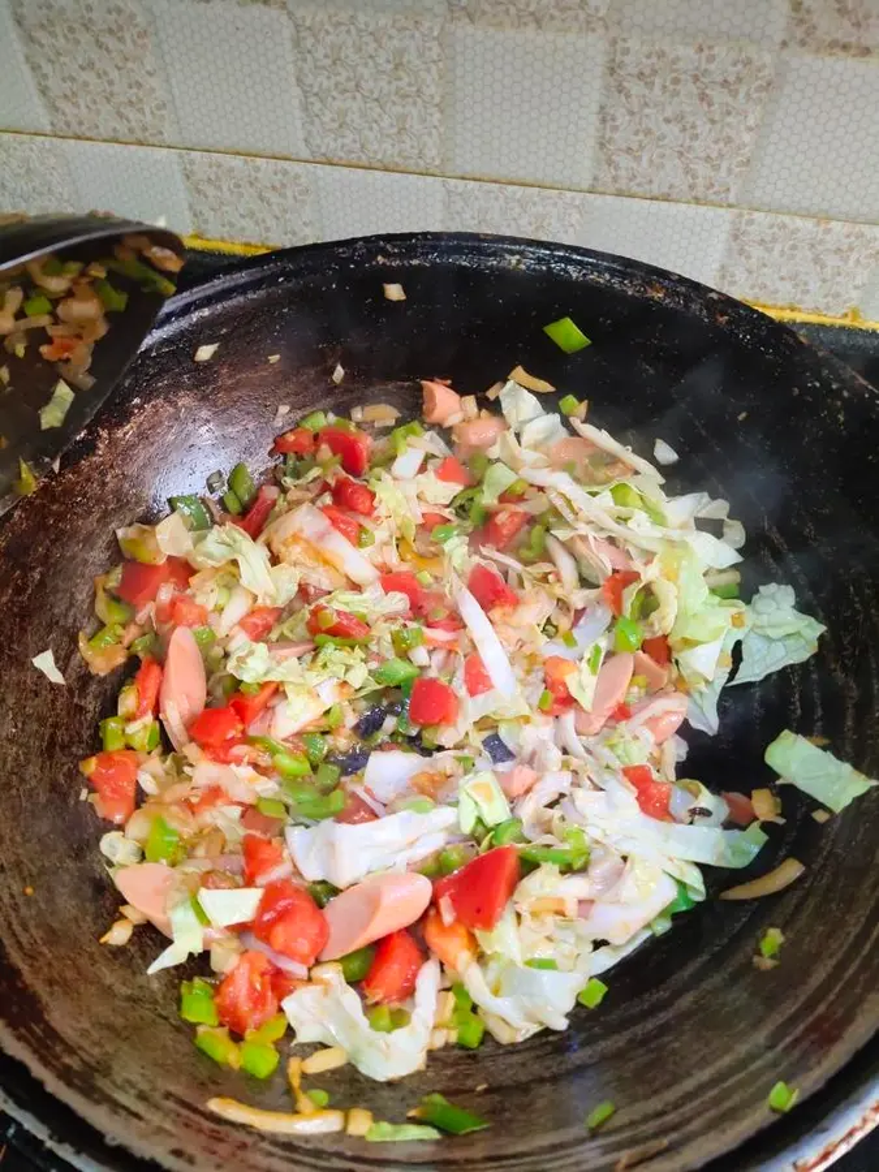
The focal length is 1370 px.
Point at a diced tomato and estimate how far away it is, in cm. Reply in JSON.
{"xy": [246, 994], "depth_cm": 38.4}
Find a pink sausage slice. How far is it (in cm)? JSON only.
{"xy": [182, 679], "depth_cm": 44.8}
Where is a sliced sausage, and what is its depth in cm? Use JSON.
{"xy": [374, 910], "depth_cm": 39.0}
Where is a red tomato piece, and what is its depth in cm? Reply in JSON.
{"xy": [481, 887], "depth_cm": 40.0}
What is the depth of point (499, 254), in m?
0.462
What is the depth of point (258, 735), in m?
0.443
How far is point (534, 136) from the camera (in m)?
0.474
